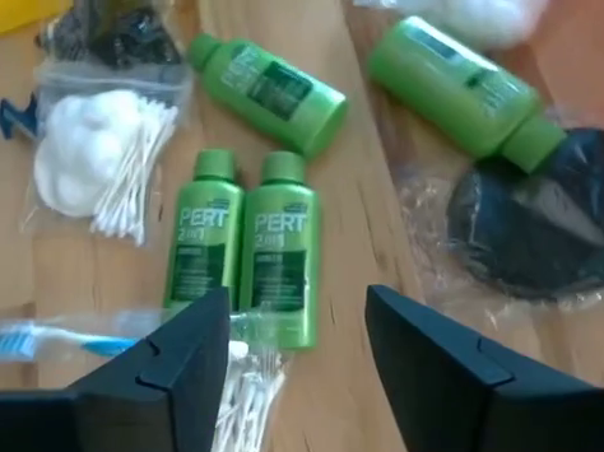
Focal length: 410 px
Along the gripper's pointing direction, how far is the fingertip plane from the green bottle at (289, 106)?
In the gripper's forward direction, the gap from the tips to the green bottle at (289, 106) measures 12.6 centimeters.
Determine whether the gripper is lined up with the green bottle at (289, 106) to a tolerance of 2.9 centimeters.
No
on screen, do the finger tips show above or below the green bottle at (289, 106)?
The finger tips appear below the green bottle at (289, 106) in the 2D image.
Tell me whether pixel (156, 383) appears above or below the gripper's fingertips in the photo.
In the photo, pixel (156, 383) is below the gripper's fingertips.
